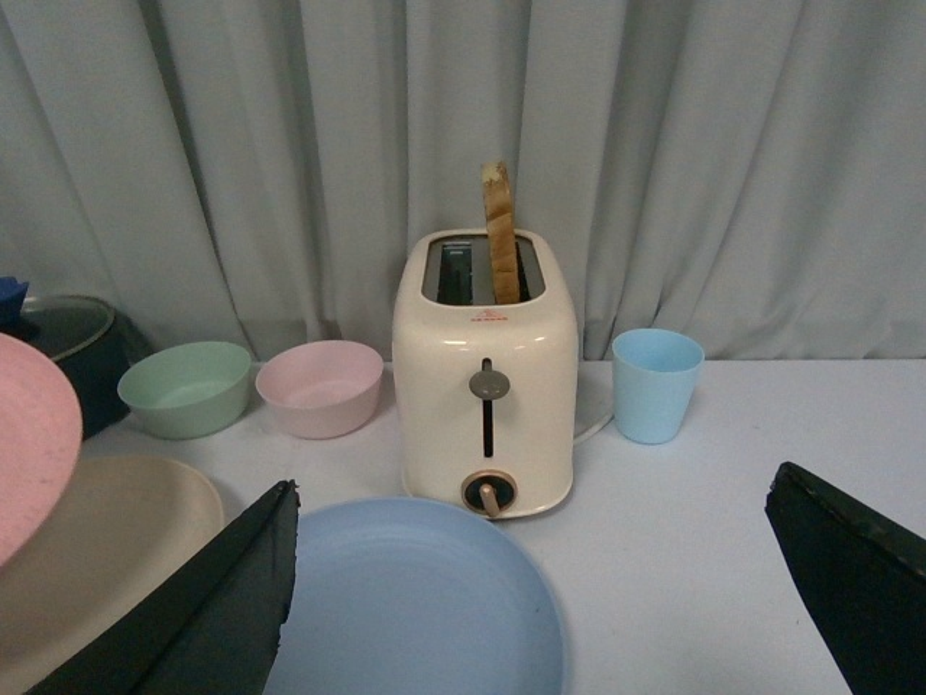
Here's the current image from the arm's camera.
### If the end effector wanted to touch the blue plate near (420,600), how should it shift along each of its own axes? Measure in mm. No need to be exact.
Left by 37 mm, down by 254 mm and forward by 167 mm

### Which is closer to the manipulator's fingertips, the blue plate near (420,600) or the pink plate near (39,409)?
The blue plate

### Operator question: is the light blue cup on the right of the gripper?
Yes

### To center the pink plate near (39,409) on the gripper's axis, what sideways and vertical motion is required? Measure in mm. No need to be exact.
Left by 270 mm and down by 135 mm

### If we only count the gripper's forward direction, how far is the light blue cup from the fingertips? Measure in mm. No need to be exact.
319 mm

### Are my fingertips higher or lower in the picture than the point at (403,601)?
Higher

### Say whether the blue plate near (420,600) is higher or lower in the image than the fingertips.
Lower

